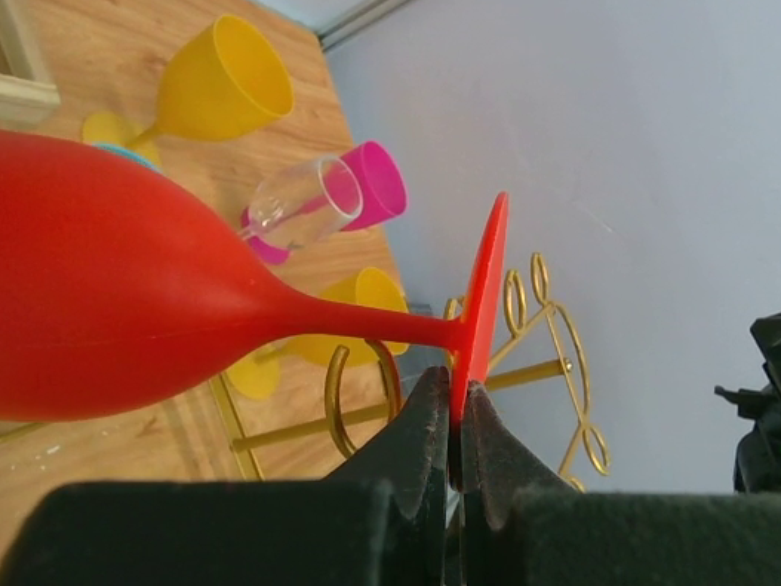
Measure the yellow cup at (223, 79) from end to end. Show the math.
Actual size: about 10.9 cm
Edges: (157, 113), (276, 53)
Size in the image = sqrt((276 - 157)^2 + (113 - 53)^2) = 133 px
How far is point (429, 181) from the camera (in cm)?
95.0
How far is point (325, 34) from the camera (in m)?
0.96
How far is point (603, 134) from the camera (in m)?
0.84
